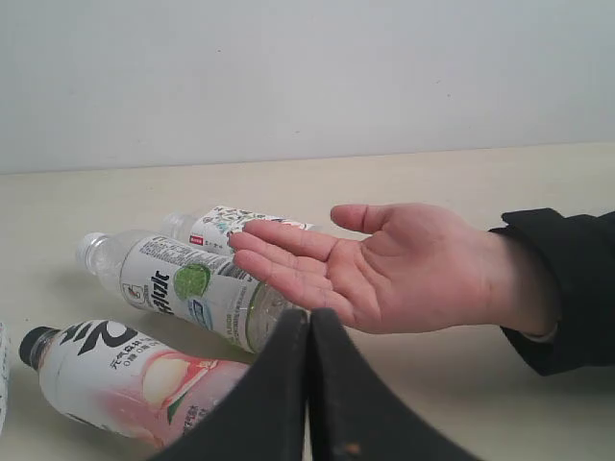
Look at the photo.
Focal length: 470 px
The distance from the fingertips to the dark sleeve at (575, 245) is 19.0 cm.
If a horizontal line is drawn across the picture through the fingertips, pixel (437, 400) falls below it.
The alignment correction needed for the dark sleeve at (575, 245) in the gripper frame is 14.0 cm right and 3.0 cm down.
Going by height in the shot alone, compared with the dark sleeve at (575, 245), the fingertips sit lower.
